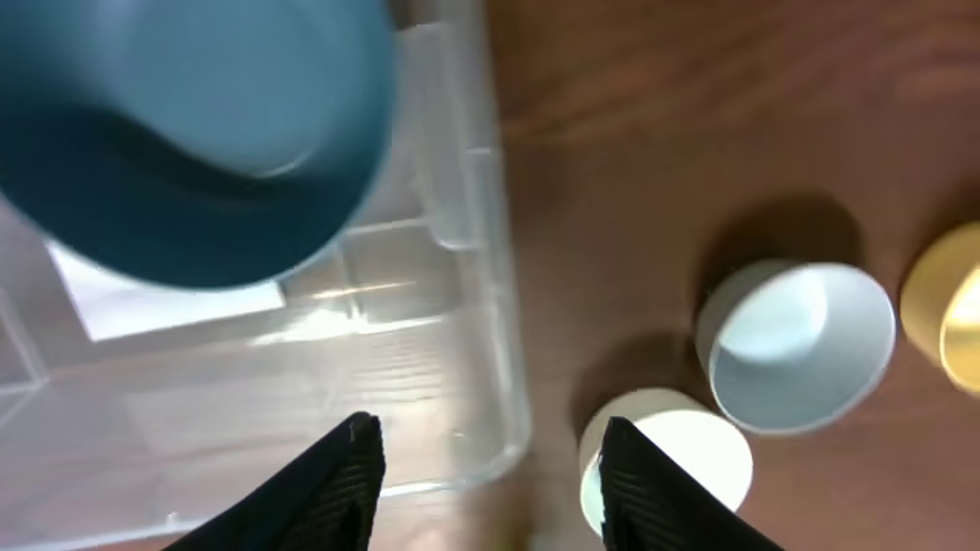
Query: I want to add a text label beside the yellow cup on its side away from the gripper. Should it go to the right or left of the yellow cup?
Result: Right.
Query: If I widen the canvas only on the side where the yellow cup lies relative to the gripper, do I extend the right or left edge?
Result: Right.
